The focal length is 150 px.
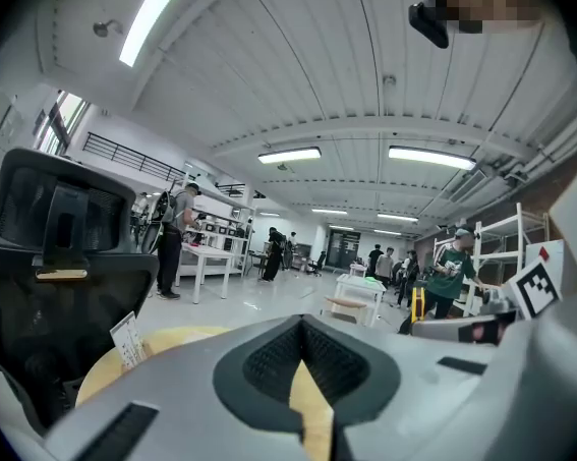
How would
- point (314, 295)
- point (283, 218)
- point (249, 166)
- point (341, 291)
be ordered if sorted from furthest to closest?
point (283, 218) → point (249, 166) → point (314, 295) → point (341, 291)

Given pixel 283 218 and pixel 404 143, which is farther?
pixel 283 218

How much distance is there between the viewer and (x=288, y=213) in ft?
15.755

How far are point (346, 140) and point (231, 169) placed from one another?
9.193ft

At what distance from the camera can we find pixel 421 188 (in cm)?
277.9

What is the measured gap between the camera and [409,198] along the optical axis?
3325 millimetres

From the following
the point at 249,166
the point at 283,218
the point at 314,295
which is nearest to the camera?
the point at 314,295

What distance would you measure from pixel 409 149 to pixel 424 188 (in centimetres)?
200.3

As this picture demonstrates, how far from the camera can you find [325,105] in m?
1.679

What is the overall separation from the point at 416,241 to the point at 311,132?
14.099 feet

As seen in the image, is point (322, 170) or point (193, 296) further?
point (322, 170)

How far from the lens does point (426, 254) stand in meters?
3.574

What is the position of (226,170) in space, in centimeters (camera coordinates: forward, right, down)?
(360.0, -154.7, -150.7)

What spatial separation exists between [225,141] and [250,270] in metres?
3.417

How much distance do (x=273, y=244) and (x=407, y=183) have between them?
11.370 ft

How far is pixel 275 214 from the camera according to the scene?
4.920 meters

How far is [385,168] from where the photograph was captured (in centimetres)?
262.9

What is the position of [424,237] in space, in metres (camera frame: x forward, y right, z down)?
(3.641, 4.063, 0.157)

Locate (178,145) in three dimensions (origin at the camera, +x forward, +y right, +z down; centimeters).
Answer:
(259.6, -225.7, -178.0)

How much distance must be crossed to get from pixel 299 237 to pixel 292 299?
2152 mm

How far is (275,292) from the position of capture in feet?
9.973

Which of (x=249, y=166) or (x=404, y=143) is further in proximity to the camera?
(x=249, y=166)

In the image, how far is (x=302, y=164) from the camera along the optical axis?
3293 millimetres
